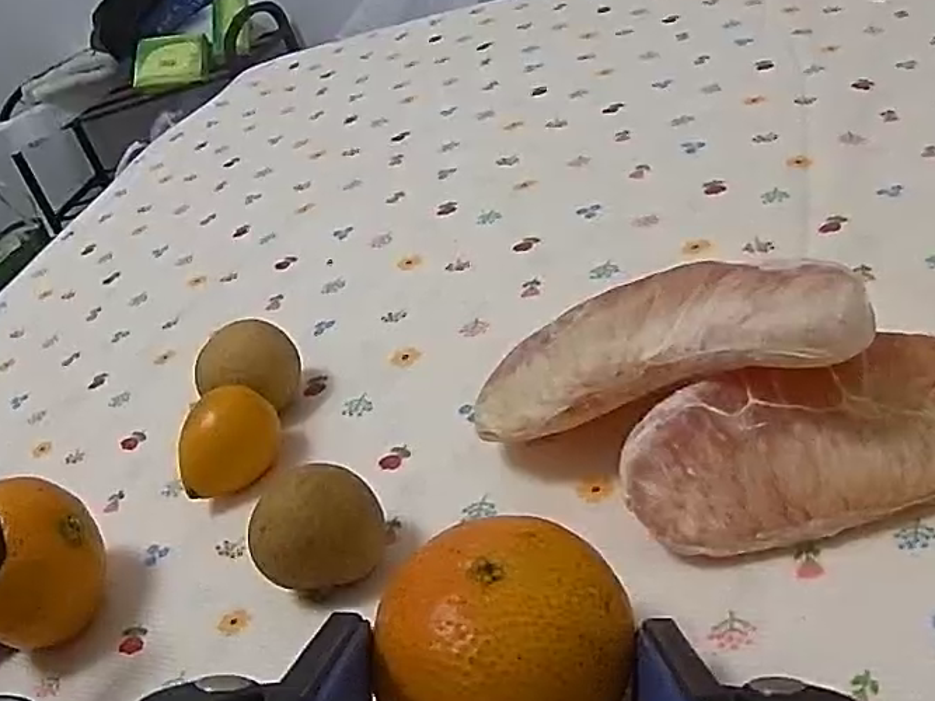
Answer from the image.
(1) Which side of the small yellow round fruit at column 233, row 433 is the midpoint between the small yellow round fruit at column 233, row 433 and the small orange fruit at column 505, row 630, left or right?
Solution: Right.
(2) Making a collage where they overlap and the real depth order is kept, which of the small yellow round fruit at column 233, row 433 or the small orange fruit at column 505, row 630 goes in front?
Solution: The small orange fruit.
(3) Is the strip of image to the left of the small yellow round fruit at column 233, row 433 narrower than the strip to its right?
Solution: Yes.
